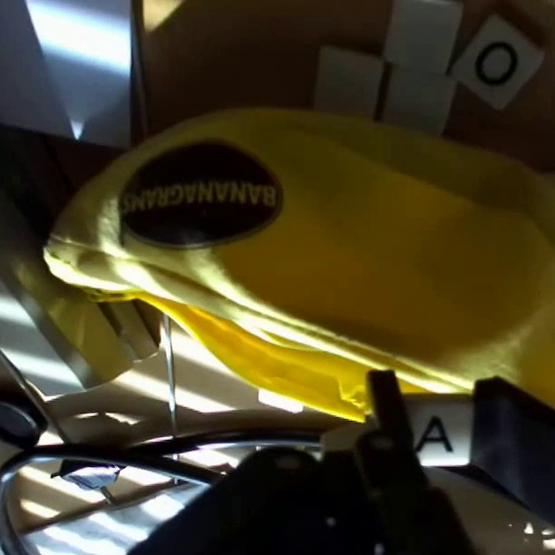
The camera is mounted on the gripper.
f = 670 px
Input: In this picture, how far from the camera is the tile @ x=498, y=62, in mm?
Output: 182 mm
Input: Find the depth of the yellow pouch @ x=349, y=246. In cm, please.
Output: 18.7 cm
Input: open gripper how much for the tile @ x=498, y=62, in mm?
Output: 19 mm
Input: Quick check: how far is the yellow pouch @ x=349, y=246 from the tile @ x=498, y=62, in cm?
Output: 6.4 cm
